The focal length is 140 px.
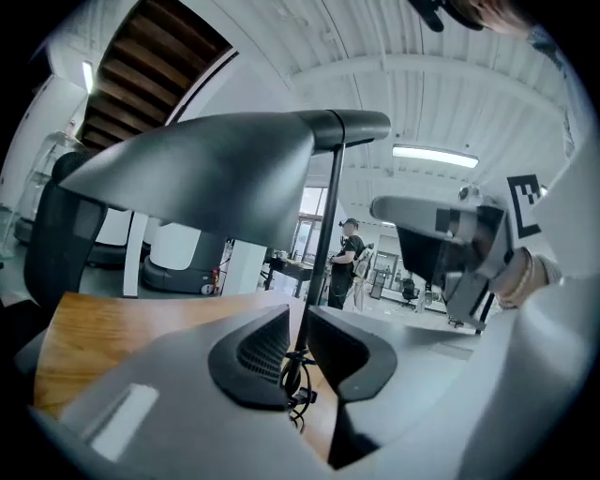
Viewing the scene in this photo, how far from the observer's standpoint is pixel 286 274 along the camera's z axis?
1.702 m

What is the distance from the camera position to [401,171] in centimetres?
223.6

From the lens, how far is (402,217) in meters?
0.107

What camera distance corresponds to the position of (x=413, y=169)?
2059 millimetres

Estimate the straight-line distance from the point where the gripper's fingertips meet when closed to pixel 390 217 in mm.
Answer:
103

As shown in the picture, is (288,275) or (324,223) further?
(288,275)

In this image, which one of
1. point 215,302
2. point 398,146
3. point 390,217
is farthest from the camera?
point 398,146

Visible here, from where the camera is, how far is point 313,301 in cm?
13.5

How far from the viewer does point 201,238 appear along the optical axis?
120.9cm

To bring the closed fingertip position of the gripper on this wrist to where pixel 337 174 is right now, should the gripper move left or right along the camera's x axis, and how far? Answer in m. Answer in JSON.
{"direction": "right", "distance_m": 0.029}

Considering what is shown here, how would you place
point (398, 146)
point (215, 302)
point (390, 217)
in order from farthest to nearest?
1. point (398, 146)
2. point (215, 302)
3. point (390, 217)

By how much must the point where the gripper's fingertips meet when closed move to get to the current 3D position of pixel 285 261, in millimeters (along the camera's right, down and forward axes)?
(-197, 236, 1633)

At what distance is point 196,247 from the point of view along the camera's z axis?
1.183m

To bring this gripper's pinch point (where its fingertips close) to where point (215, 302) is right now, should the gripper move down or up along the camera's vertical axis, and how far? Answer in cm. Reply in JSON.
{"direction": "down", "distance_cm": 22.0}

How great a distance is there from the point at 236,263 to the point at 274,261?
63.5 cm

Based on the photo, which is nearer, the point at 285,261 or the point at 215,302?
the point at 215,302

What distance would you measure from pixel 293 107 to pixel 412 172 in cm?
235.9

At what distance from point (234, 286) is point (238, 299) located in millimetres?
674

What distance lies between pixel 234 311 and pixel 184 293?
1.131 metres

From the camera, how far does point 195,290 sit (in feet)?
4.017

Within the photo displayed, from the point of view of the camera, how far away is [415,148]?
4.250ft

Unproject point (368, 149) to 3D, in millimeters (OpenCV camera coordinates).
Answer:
(1169, -1518, 2058)

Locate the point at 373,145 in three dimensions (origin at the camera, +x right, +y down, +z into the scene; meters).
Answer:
(1.201, -1.522, 1.940)

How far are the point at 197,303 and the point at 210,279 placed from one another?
3.547 ft

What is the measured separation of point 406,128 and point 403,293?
18.413 ft

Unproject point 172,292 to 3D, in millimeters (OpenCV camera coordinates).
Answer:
(-1226, 521, 1038)

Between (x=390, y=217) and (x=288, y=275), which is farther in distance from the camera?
(x=288, y=275)
